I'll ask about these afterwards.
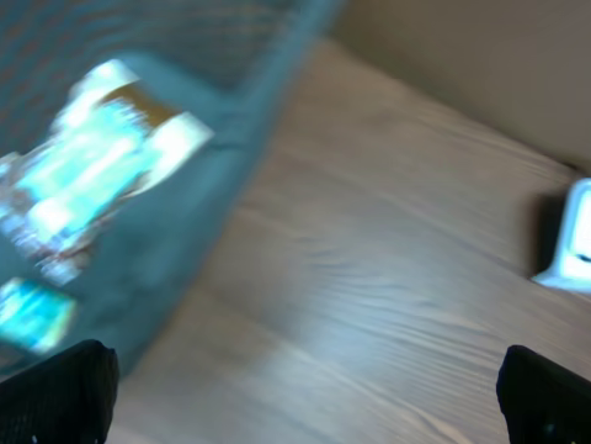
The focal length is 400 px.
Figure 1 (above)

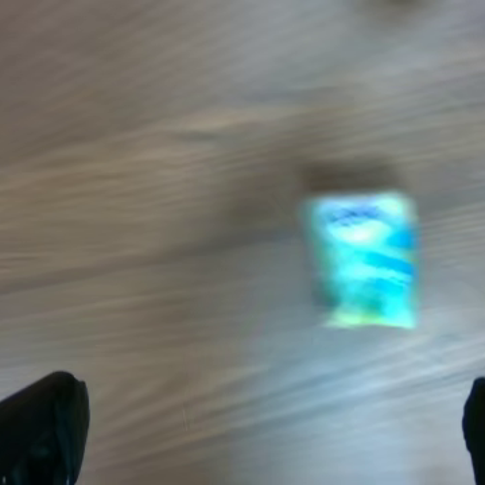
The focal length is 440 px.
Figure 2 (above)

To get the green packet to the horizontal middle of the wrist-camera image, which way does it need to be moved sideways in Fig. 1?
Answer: Right.
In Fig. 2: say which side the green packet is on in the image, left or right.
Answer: Right.
